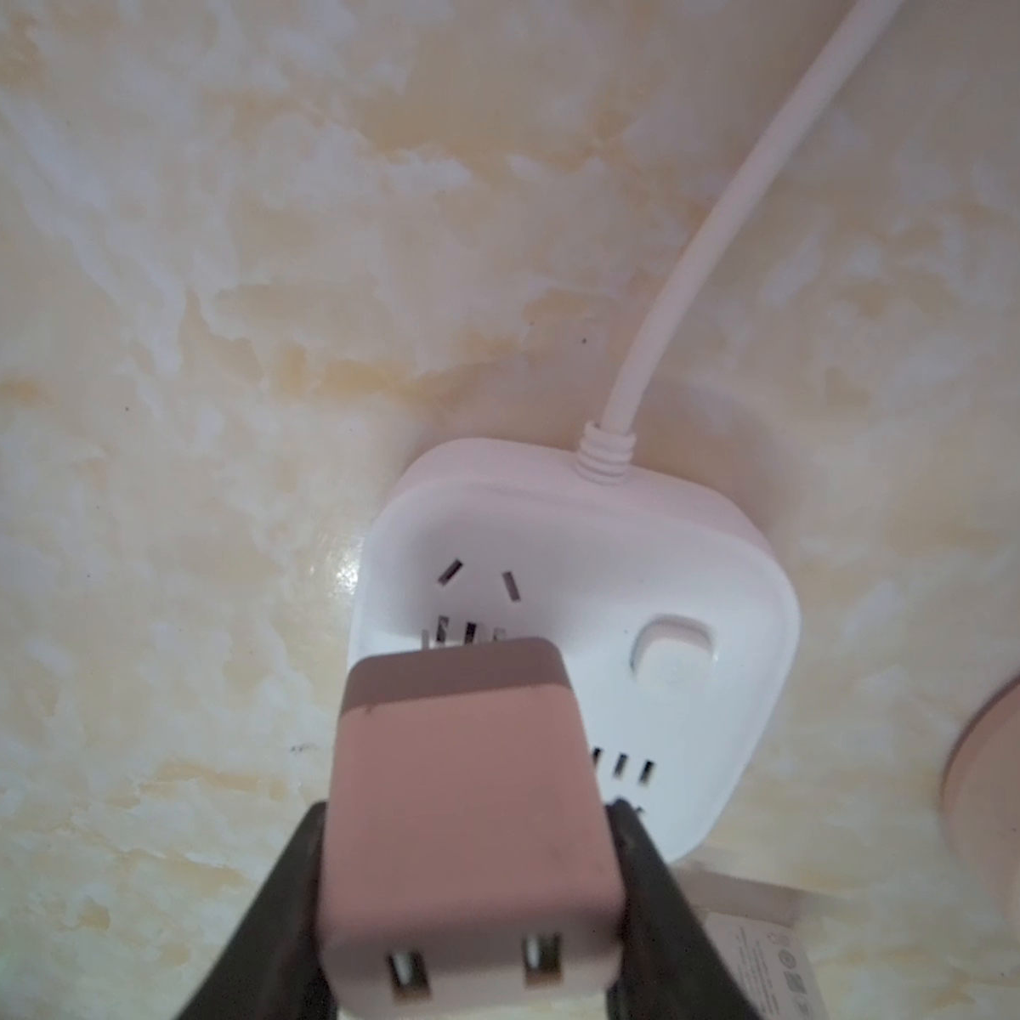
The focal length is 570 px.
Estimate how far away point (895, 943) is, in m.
0.19
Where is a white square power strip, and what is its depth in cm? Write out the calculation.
Position in the image: (674, 566)
Edges: (393, 494), (767, 721)
Span in pixels = √((767 − 393)² + (721 − 494)²) = 437 px
Actual span ≈ 9.6 cm
Depth = focal length × actual span / span in pixels = 570 × 9.6 / 437 = 12.5 cm
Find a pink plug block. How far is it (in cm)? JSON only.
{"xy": [453, 796], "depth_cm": 8.2}
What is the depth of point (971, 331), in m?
0.12
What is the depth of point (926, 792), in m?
0.17
